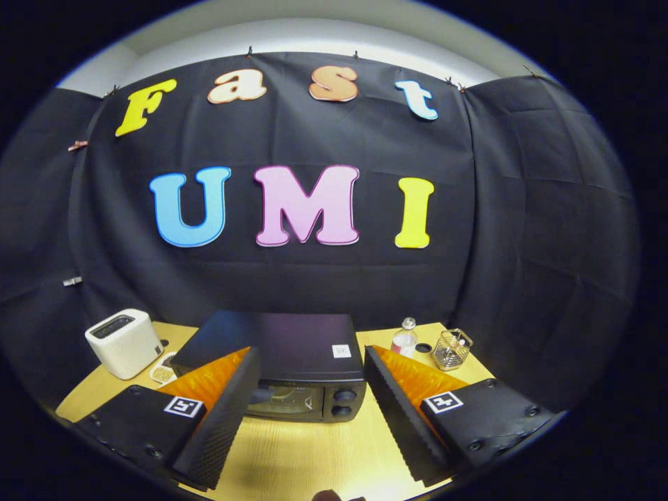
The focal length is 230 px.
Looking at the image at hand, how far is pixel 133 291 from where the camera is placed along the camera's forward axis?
2.341 ft

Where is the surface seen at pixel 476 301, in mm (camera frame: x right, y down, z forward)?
(712, 275, 942)

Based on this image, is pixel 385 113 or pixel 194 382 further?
pixel 385 113

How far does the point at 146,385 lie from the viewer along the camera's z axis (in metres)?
0.321

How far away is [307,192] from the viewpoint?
0.790m

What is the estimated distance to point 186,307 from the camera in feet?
2.536

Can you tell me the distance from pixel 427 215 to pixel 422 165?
9.45 inches

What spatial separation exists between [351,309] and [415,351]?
37.7 centimetres

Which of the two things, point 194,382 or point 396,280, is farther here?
point 396,280

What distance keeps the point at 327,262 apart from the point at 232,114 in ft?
2.558

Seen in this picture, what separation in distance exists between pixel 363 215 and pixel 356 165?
0.713ft

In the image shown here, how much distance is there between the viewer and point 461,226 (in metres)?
0.937

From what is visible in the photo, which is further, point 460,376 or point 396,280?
point 396,280

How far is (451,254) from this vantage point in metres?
0.953

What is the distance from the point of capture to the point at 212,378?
0.088 meters

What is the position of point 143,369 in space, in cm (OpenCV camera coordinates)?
(-52.3, 38.5, 37.8)

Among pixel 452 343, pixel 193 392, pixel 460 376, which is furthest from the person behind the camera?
pixel 452 343

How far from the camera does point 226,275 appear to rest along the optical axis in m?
0.790

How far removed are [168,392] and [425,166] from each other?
1035 mm

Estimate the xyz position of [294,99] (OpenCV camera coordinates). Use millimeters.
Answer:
(-131, -692, 701)

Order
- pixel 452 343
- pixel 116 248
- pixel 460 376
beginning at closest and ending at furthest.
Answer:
1. pixel 460 376
2. pixel 452 343
3. pixel 116 248

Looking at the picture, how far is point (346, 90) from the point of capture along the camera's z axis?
2.385ft

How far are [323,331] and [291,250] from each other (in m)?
0.462
